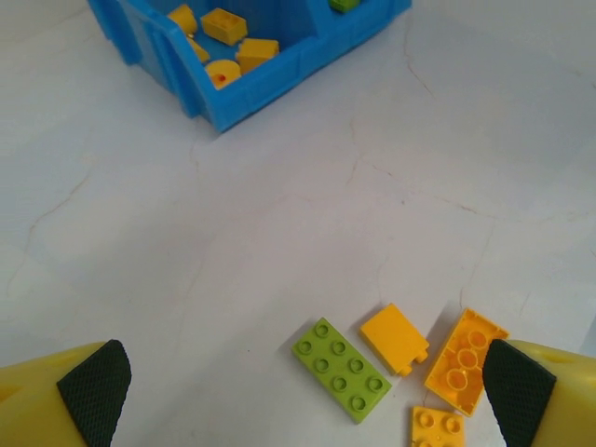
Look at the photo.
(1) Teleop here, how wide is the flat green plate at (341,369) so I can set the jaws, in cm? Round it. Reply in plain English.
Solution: The true width of the flat green plate at (341,369) is 3 centimetres.
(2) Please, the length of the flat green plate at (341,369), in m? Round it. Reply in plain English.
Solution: The longest side of the flat green plate at (341,369) is approximately 0.06 metres.
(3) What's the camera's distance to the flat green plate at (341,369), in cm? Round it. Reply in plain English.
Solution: From the lens, the flat green plate at (341,369) is about 24 centimetres away.
